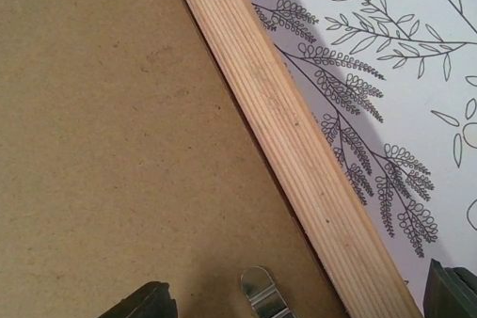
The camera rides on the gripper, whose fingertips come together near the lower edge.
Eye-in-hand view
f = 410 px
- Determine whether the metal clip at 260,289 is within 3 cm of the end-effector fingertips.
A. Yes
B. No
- A
